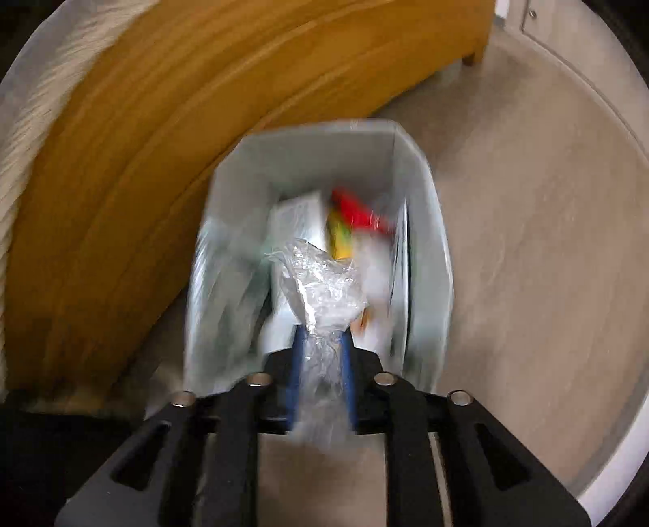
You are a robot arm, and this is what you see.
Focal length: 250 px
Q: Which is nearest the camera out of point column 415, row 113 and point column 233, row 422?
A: Point column 233, row 422.
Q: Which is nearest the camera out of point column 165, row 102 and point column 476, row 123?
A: Point column 165, row 102.
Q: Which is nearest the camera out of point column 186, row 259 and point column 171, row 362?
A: Point column 186, row 259.
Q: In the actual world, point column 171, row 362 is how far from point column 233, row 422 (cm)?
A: Approximately 42.9 centimeters.
